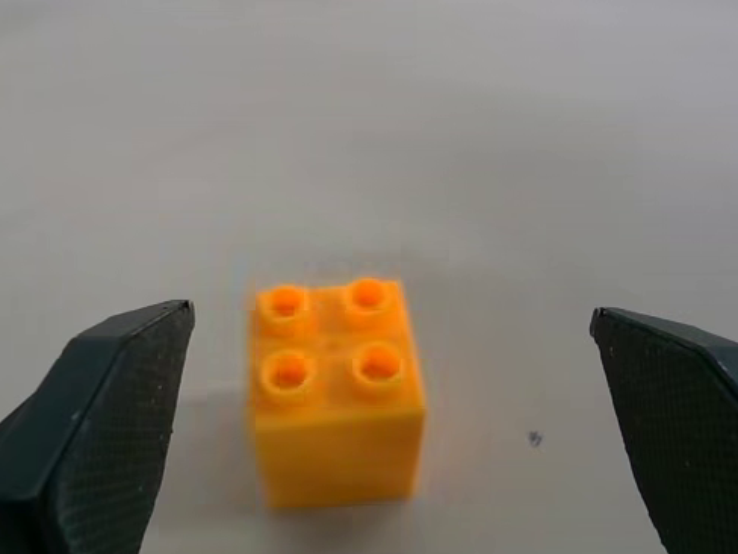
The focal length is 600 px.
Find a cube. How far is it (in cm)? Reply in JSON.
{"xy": [333, 388], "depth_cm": 11.4}
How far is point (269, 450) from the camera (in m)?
0.114
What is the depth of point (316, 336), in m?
0.123
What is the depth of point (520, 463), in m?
0.129
